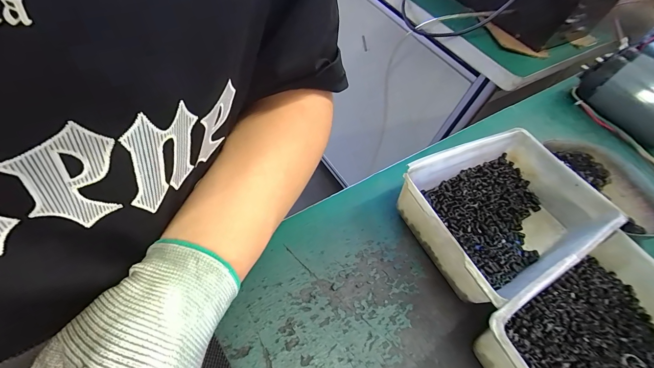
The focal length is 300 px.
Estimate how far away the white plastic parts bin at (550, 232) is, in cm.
29.6
